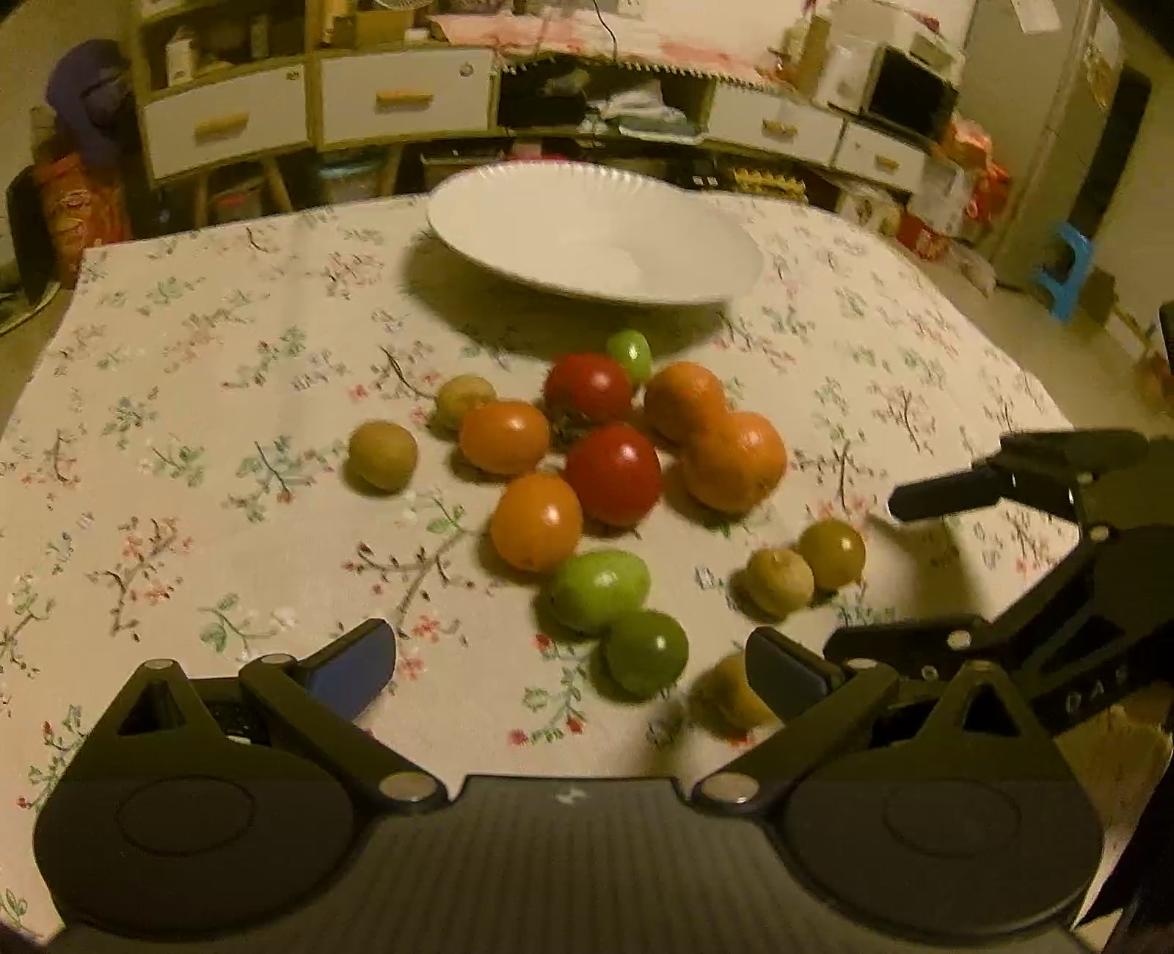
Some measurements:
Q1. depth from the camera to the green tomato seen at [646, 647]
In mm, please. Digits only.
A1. 161

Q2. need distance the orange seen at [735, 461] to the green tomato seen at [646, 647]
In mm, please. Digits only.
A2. 83

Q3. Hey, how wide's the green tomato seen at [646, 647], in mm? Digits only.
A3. 26

